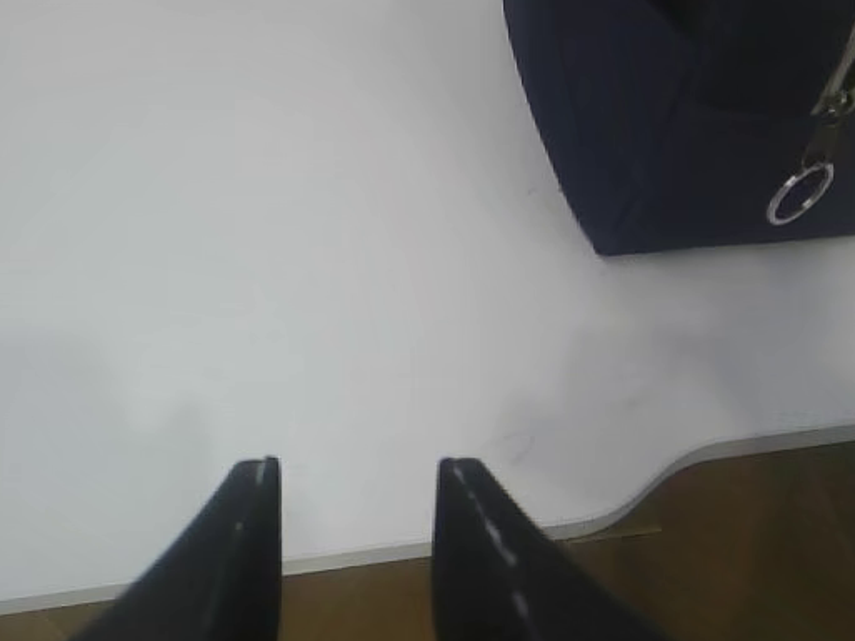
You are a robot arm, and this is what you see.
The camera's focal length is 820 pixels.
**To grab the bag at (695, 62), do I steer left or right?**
right

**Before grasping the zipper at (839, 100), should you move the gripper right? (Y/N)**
Y

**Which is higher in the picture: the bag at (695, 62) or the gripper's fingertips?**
the bag at (695, 62)

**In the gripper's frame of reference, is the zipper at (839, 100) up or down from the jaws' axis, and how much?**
up by 3.5cm

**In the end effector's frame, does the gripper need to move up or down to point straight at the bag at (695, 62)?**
up

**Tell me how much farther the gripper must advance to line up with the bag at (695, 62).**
20.1cm

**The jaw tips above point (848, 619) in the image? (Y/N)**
Y

